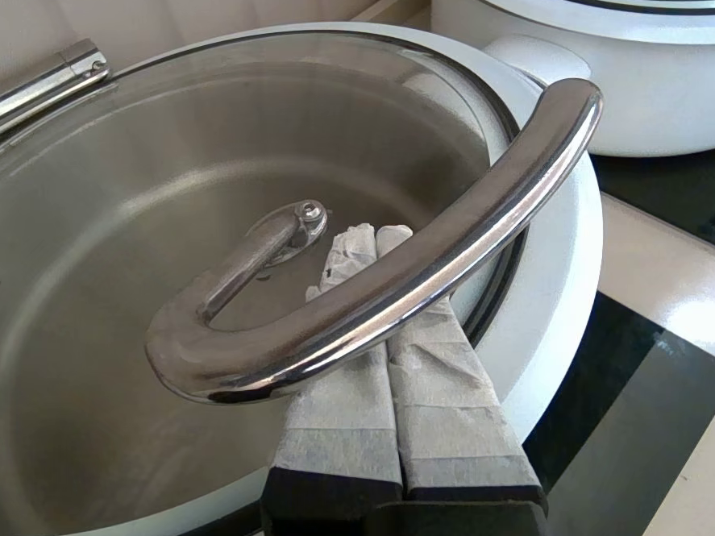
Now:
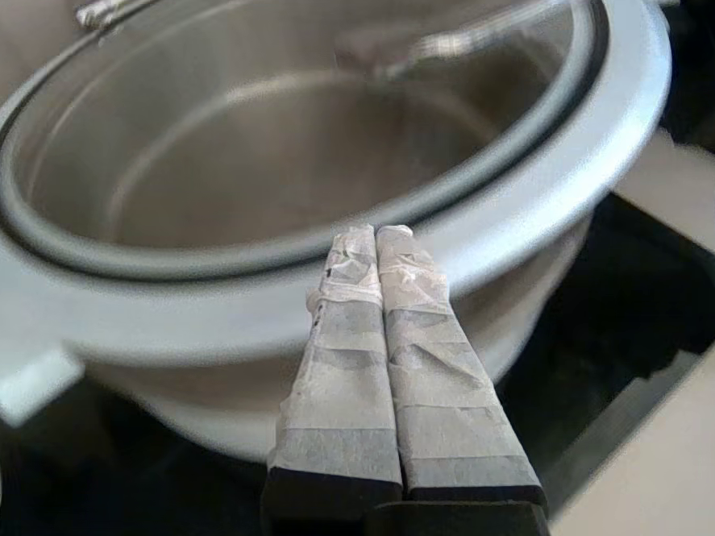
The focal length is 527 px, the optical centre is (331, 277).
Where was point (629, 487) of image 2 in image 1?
out of view
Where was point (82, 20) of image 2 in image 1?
out of view
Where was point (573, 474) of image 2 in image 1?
out of view
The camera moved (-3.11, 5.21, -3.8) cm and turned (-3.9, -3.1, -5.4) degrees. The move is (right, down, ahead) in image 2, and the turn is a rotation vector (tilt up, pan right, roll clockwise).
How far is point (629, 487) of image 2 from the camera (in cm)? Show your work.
Same point in image 1: out of view, so can't triangulate
Depth by eye ≈ 28.2 cm
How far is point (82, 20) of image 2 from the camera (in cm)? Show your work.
Same point in image 1: out of view, so can't triangulate
Depth by eye ≈ 35.6 cm
